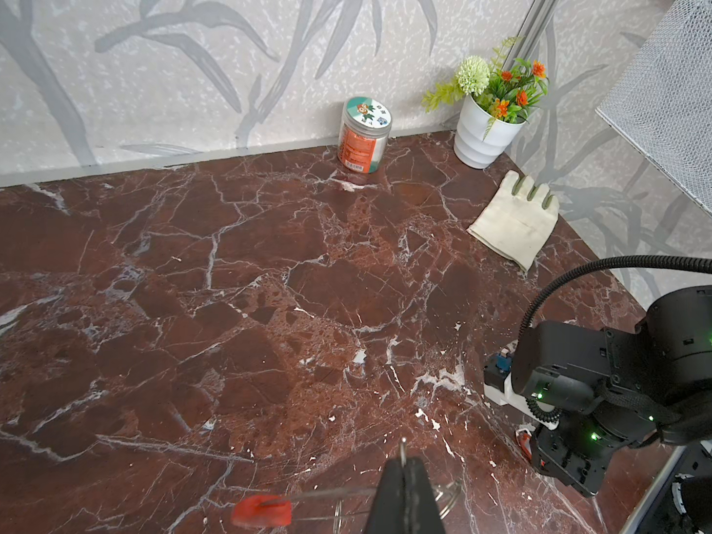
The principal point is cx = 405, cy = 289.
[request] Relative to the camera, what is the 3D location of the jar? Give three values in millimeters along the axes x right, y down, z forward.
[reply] (-64, -269, 540)
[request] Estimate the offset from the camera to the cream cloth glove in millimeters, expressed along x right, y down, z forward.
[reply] (220, -124, 651)
